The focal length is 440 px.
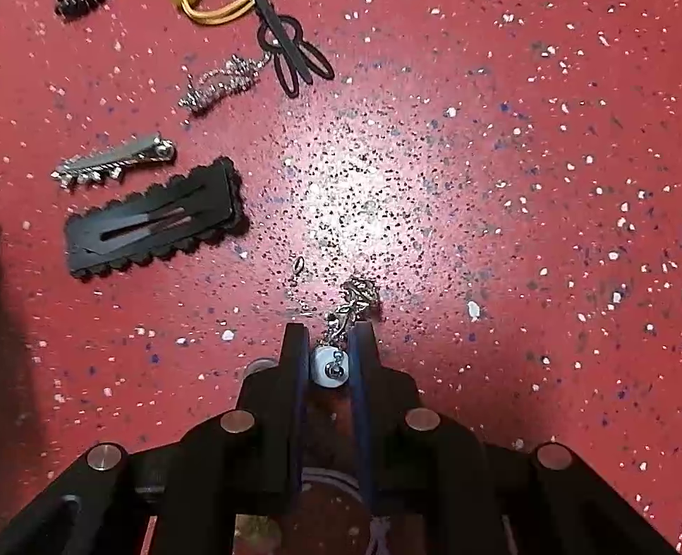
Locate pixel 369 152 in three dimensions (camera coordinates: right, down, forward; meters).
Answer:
(0.010, -0.045, 0.153)

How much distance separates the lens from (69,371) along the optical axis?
15.6 centimetres

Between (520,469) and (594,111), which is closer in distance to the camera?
(520,469)

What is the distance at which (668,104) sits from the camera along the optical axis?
141 mm

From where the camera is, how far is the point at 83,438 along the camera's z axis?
15.3 centimetres

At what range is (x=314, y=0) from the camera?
163mm

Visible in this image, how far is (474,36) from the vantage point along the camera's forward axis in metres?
0.153

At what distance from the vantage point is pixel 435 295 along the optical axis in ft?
0.476

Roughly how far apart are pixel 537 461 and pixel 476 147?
0.115 m

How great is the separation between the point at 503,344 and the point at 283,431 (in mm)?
90

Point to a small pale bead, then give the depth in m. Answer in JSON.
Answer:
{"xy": [326, 363], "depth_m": 0.136}

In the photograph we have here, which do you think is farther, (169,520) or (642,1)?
(642,1)

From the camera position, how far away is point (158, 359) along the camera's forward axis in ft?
0.501

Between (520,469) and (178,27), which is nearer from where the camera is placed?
(520,469)

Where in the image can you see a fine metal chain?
(353,298)

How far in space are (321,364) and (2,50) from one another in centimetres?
27.4

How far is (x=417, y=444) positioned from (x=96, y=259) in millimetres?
140

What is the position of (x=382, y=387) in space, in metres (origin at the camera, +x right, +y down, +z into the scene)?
(0.009, 0.024, 0.093)

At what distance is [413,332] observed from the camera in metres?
0.144
